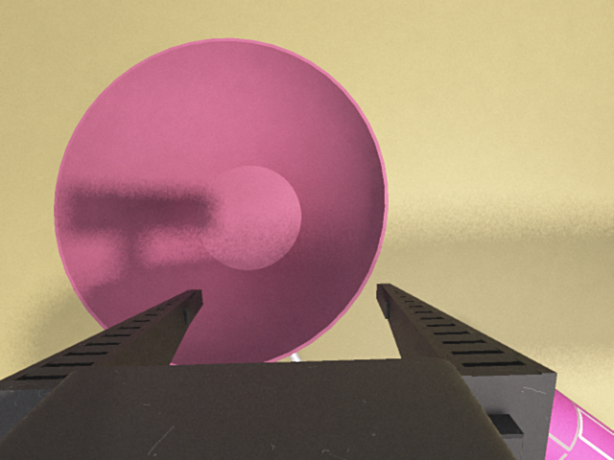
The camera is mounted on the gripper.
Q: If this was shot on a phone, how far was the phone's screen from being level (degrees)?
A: 6
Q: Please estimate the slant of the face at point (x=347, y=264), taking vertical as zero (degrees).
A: 29
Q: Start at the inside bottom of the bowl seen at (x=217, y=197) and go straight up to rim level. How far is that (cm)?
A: 7.6
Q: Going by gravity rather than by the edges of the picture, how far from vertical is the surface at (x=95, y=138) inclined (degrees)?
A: 22
